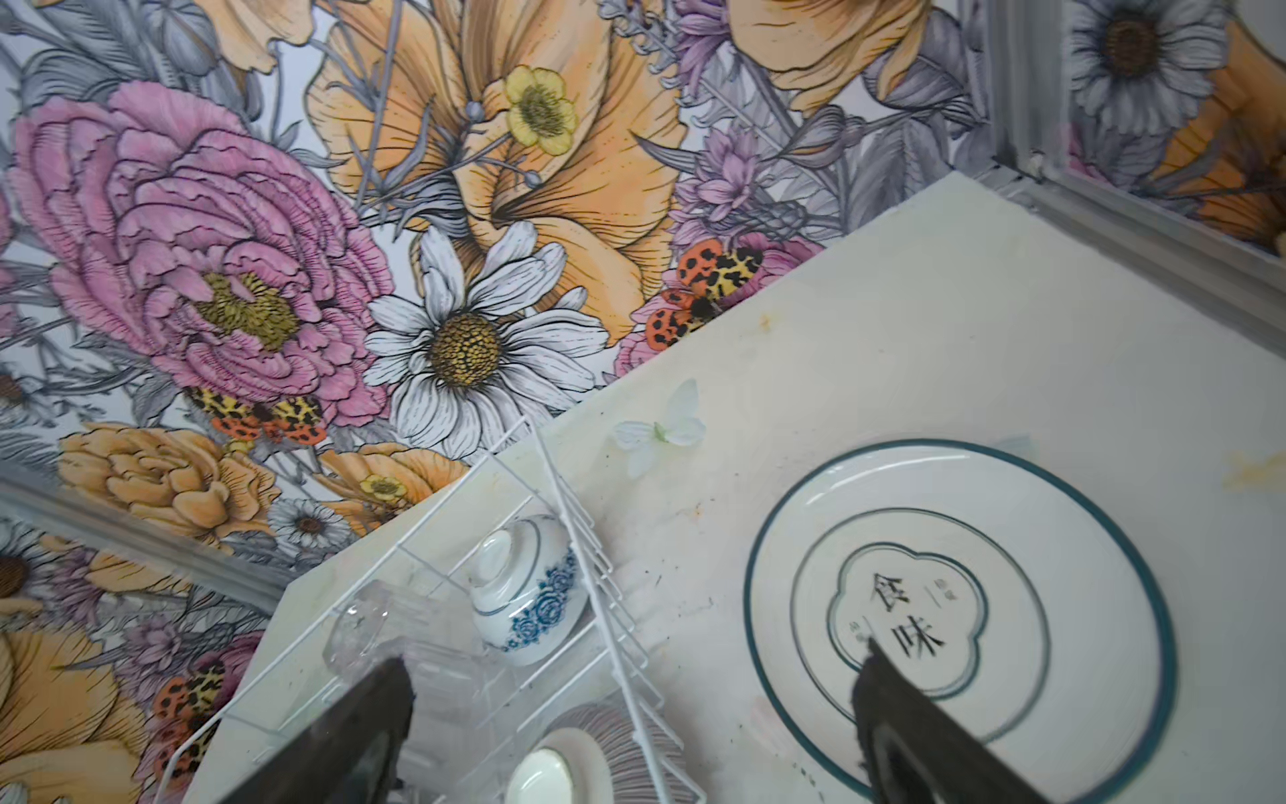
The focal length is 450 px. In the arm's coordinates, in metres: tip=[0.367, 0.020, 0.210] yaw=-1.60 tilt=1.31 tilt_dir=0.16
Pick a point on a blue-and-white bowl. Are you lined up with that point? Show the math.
Blue-and-white bowl: at (530, 598)
Where the gripper would land if it went straight down: (864, 803)
Error right in the picture ≈ -0.179 m
Error up in the picture ≈ 0.118 m
Picture right, in the arm's axes = (cos(yaw), sin(yaw)) = (cos(-1.60), sin(-1.60)) = (-0.029, -1.000)
Picture up, in the arm's axes = (-sin(yaw), cos(yaw)) = (1.000, -0.029)
Move = error right · picture right + error up · picture up = -0.179 · (-0.029, -1.000) + 0.118 · (1.000, -0.029) = (0.123, 0.176) m
Goal = tip + move = (0.367, 0.020) + (0.123, 0.176) = (0.490, 0.196) m
Length of the move = √(0.123² + 0.176²) = 0.215 m
Lined up (within 0.02 m)? 0.215 ≥ 0.02, so no
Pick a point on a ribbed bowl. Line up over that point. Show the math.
Ribbed bowl: at (591, 759)
Where the gripper would land if it went straight down: (864, 803)
Error right in the picture ≈ -0.109 m
Error up in the picture ≈ 0.018 m
Picture right, in the arm's axes = (cos(yaw), sin(yaw)) = (cos(-1.60), sin(-1.60)) = (-0.029, -1.000)
Picture up, in the arm's axes = (-sin(yaw), cos(yaw)) = (1.000, -0.029)
Move = error right · picture right + error up · picture up = -0.109 · (-0.029, -1.000) + 0.018 · (1.000, -0.029) = (0.021, 0.108) m
Goal = tip + move = (0.367, 0.020) + (0.021, 0.108) = (0.388, 0.128) m
Length of the move = √(0.021² + 0.108²) = 0.110 m
Lined up already (within 0.02 m)? 0.110 ≥ 0.02, so no
